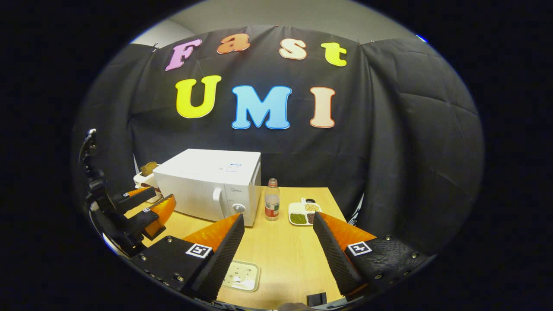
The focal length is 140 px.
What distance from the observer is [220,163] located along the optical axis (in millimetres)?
520

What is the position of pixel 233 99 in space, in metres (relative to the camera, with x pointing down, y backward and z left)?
(-0.391, -0.725, 0.264)

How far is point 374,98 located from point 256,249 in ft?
3.625

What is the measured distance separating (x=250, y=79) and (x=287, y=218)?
34.43 inches

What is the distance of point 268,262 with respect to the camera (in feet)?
1.079

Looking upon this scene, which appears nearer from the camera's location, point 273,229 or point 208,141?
point 273,229

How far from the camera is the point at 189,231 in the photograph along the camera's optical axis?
0.391 meters

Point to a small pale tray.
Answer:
(240, 275)

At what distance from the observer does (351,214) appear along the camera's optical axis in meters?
1.057

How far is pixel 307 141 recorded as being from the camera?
84.7cm

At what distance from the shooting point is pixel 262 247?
0.392m

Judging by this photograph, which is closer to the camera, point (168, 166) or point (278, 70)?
point (168, 166)

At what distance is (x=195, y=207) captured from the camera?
436 millimetres

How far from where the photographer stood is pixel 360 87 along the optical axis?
2.373 feet

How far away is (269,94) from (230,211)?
2.349 ft

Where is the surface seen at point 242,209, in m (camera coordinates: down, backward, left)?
(0.198, -0.428, 0.119)

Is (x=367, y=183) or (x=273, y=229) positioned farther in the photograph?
(x=367, y=183)

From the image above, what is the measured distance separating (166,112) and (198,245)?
3.330 ft

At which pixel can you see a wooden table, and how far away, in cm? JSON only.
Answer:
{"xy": [285, 250], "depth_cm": 38.4}
